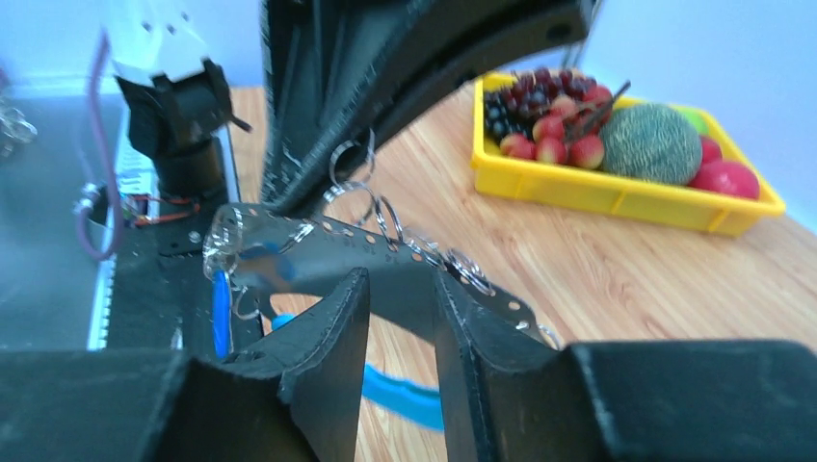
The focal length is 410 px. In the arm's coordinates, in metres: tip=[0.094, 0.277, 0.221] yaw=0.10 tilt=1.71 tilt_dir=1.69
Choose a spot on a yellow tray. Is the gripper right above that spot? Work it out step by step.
Yellow tray: at (557, 185)
Where the gripper would land: (385, 294)
Error right in the image ≈ 0.211 m
Error up in the image ≈ 0.306 m
Image right, in the arm's axes = (cos(yaw), sin(yaw)) = (cos(0.10), sin(0.10)) = (0.995, 0.100)
Image up, in the arm's axes = (-sin(yaw), cos(yaw)) = (-0.100, 0.995)
Move = error right × image right + error up × image up = 0.211 × (0.995, 0.100) + 0.306 × (-0.100, 0.995) = (0.179, 0.326) m
Target = tip + move = (0.094, 0.277) + (0.179, 0.326) = (0.273, 0.603) m
Length of the move = √(0.179² + 0.326²) = 0.372 m
Lined up (within 0.02 m)? 0.372 ≥ 0.02, so no
